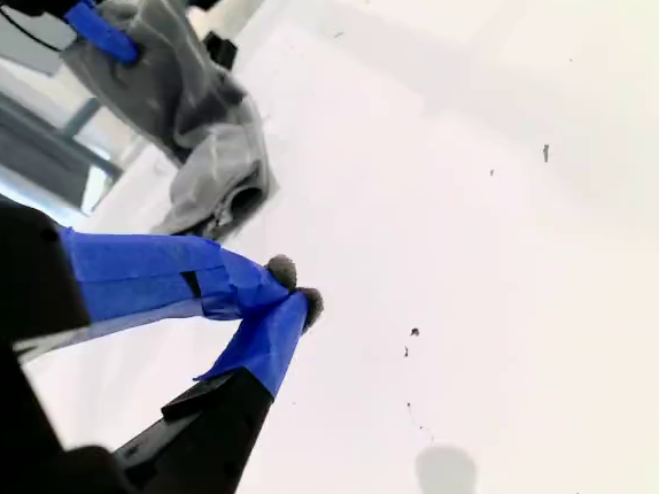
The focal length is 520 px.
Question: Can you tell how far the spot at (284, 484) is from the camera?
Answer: Roughly 21.1 centimetres

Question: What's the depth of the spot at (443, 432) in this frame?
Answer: Roughly 17.4 centimetres

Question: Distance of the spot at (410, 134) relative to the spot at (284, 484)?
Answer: Roughly 17.6 centimetres

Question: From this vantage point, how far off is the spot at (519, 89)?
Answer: Roughly 22.6 centimetres

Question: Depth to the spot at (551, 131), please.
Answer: Roughly 20.2 centimetres

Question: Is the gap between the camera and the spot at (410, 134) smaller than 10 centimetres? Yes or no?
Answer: No

